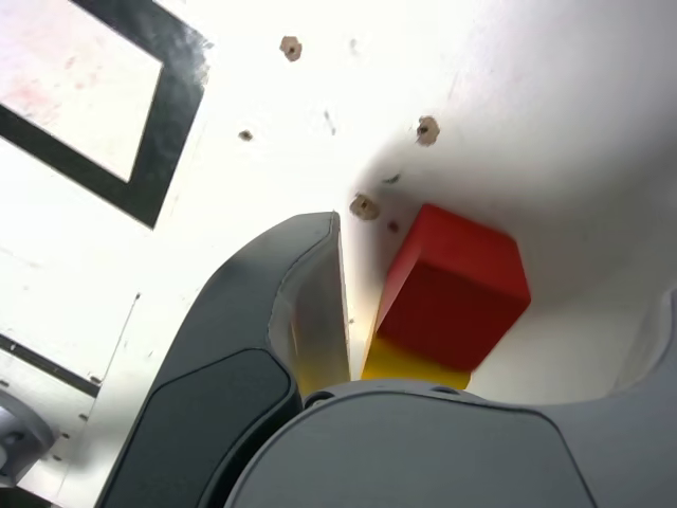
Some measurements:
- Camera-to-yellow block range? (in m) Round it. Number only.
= 0.16
